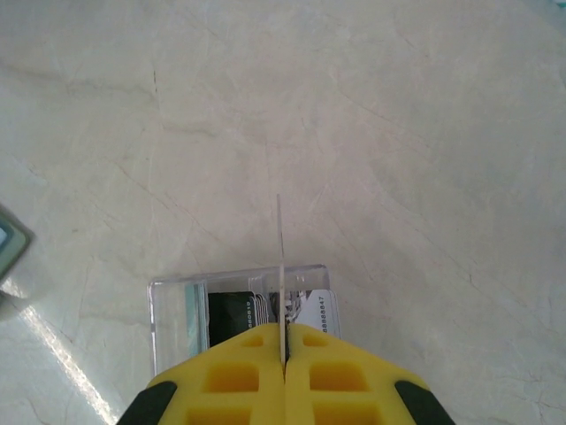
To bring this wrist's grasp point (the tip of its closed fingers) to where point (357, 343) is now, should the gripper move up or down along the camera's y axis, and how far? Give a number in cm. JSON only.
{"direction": "down", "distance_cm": 5.2}

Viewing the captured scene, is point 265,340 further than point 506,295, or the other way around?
point 506,295

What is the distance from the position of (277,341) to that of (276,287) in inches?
4.21

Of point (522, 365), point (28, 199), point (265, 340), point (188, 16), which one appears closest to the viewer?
point (265, 340)

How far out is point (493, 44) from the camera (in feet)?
0.879

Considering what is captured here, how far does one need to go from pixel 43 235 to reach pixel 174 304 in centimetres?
10.9

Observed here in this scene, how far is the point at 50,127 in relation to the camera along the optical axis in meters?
0.263

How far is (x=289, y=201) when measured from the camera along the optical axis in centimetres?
25.0

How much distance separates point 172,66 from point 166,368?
0.221 m

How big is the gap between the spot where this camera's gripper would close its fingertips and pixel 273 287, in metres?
0.093

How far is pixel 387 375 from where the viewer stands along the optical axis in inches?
2.51

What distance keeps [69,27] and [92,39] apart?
0.075 feet

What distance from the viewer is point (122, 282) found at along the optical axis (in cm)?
24.2

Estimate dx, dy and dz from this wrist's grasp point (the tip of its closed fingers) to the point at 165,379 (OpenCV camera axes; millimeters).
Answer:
(-22, -5, -29)

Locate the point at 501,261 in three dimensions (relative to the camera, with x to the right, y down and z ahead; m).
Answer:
(0.155, 0.033, 0.240)

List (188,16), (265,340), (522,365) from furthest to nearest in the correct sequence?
1. (188,16)
2. (522,365)
3. (265,340)

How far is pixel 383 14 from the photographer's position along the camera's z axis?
0.899 ft

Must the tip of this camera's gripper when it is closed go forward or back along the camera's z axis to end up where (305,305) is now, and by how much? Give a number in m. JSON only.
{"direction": "forward", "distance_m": 0.085}

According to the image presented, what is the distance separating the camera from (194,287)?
19.8cm

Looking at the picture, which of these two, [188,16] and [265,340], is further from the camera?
[188,16]

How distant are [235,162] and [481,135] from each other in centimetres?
18.3

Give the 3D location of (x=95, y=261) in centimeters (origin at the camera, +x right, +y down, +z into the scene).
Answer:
(-13.0, 3.4, 24.5)

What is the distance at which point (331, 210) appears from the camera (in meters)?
0.248

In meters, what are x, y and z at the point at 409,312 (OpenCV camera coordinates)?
(0.088, 0.067, 0.235)

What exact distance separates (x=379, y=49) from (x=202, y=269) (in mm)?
214

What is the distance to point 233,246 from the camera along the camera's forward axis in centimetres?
24.5
